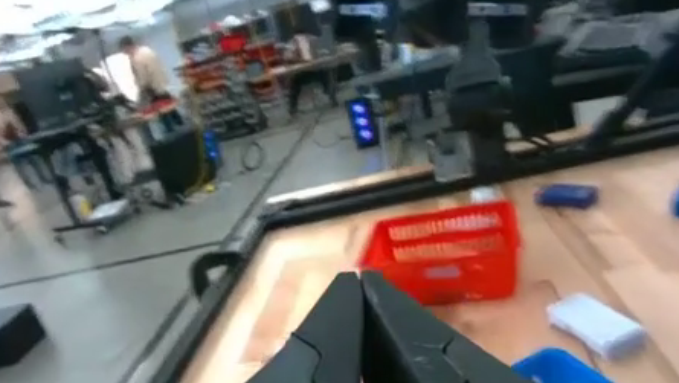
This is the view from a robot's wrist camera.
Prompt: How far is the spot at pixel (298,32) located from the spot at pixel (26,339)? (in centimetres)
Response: About 395.7 cm.

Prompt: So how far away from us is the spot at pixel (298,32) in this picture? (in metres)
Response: About 5.305 m.

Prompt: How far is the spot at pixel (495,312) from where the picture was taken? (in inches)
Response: About 17.7 in.

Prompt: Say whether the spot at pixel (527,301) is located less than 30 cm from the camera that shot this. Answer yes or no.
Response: No.

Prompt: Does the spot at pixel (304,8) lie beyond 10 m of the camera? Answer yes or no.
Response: No.

